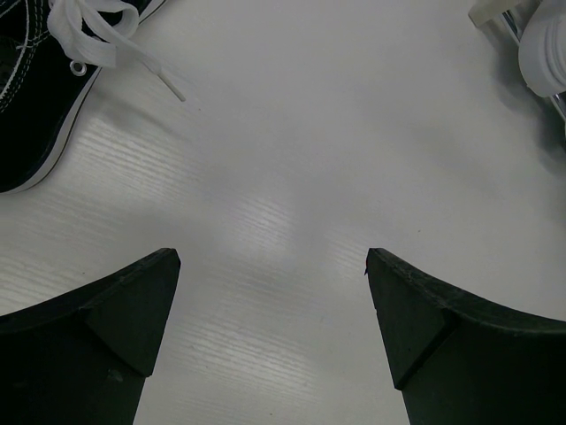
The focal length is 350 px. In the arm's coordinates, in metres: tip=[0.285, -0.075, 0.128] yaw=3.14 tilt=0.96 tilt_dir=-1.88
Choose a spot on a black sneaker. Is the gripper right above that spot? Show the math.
Black sneaker: at (51, 61)
Spot straight below the gripper: (215, 241)
Gap right in the picture ≈ -0.094 m
Gap up in the picture ≈ 0.096 m
Picture right, in the arm's axes = (cos(yaw), sin(yaw)) = (cos(3.14), sin(3.14)) = (-1.000, 0.002)
Picture up, in the arm's axes = (-sin(yaw), cos(yaw)) = (-0.002, -1.000)
Move = gap right × picture right + gap up × picture up = -0.094 × (-1.000, 0.002) + 0.096 × (-0.002, -1.000) = (0.094, -0.096) m
New position = tip + move = (0.285, -0.075) + (0.094, -0.096) = (0.379, -0.171) m
Distance to move = √(0.094² + (-0.096)²) = 0.134 m
Lined up (within 0.02 m)? 0.134 ≥ 0.02, so no
